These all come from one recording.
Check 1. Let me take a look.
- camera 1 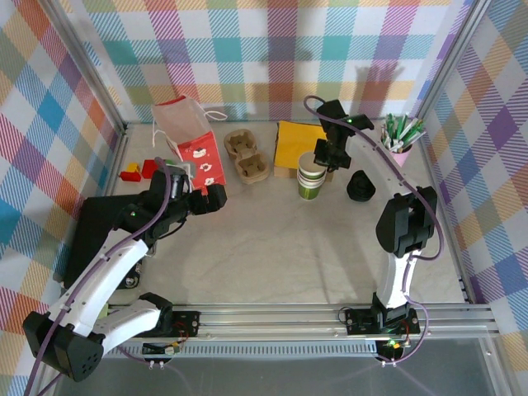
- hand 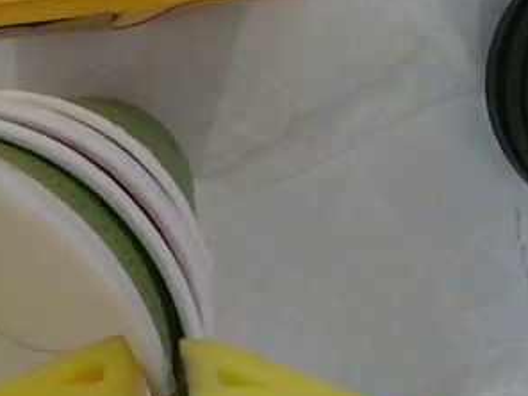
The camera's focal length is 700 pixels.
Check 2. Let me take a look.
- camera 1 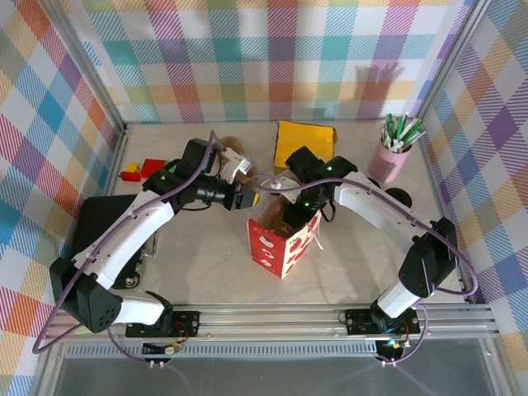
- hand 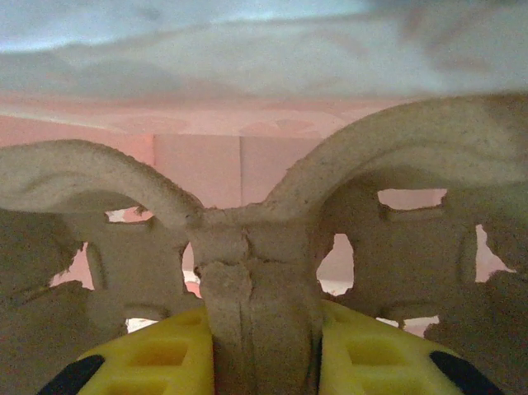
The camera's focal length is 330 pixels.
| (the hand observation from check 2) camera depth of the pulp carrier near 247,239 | 7.0cm |
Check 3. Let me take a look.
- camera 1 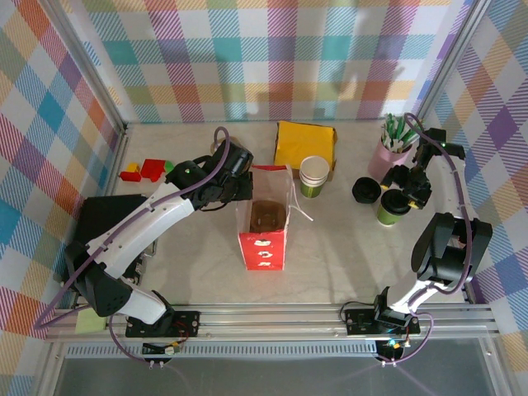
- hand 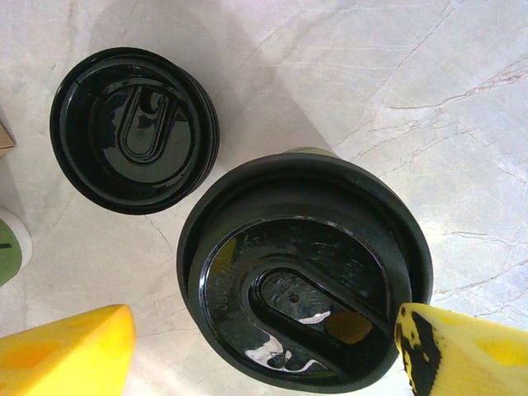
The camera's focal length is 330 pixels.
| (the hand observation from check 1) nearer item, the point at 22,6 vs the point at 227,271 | the point at 22,6 |
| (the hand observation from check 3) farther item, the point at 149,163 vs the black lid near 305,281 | the point at 149,163 |
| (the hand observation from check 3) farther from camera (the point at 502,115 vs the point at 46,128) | the point at 46,128 |
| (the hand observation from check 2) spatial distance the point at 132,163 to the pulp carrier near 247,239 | 2.9cm |
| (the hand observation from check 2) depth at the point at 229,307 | 6.7cm |
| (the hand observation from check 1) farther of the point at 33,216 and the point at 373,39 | the point at 373,39 |
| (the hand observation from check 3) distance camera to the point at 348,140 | 20.2cm |
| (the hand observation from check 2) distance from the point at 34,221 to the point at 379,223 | 11.4cm |
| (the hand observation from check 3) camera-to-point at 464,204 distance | 20.2cm |
